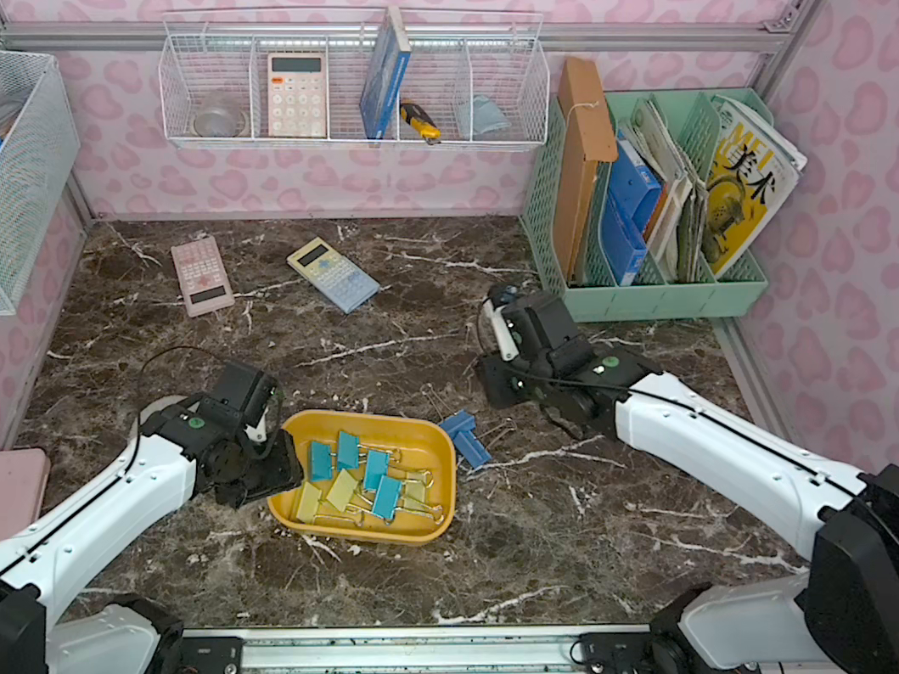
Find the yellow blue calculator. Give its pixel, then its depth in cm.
(321, 263), 114.2 cm
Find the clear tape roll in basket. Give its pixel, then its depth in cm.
(210, 121), 97.8 cm
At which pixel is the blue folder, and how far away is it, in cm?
(630, 199), 98.9 cm
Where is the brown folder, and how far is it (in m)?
(587, 138), 0.852 m
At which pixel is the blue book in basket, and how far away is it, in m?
(388, 64), 0.875 m
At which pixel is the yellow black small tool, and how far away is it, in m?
(427, 127), 0.943 m
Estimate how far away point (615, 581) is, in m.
0.816
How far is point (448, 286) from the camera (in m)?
1.125
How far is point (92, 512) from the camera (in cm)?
49.7
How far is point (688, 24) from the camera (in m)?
0.980
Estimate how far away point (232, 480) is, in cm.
69.6
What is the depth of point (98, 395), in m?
0.991
